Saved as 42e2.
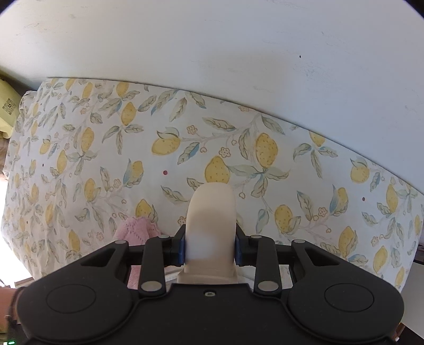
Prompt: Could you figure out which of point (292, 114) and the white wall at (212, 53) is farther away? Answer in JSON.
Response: {"estimate": "point (292, 114)"}

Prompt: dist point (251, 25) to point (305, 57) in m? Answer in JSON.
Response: {"estimate_m": 0.056}

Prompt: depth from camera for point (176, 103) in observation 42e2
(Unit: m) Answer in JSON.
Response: {"estimate_m": 0.279}

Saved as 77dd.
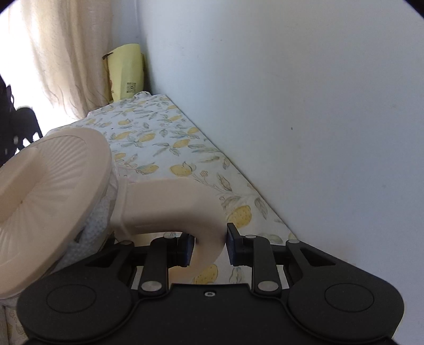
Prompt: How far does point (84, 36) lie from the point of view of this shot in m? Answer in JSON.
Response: {"estimate_m": 0.645}

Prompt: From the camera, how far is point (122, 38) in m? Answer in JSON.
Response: {"estimate_m": 0.806}

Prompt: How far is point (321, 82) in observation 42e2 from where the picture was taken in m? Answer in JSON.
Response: {"estimate_m": 0.155}

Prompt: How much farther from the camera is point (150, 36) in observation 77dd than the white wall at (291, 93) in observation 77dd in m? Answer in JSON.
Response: {"estimate_m": 0.430}

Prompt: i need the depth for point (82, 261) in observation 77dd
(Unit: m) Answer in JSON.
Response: {"estimate_m": 0.065}

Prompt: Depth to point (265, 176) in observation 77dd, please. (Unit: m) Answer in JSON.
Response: {"estimate_m": 0.284}

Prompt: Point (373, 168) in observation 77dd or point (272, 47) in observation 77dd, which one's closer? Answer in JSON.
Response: {"estimate": "point (373, 168) in observation 77dd"}

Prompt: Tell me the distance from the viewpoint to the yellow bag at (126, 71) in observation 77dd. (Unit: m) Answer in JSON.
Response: {"estimate_m": 0.736}

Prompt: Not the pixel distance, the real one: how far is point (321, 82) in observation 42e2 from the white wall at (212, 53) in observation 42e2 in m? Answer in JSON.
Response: {"estimate_m": 0.118}

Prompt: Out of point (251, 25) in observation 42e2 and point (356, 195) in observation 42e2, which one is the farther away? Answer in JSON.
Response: {"estimate": "point (356, 195) in observation 42e2"}

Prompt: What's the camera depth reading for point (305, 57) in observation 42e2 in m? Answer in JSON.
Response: {"estimate_m": 0.135}

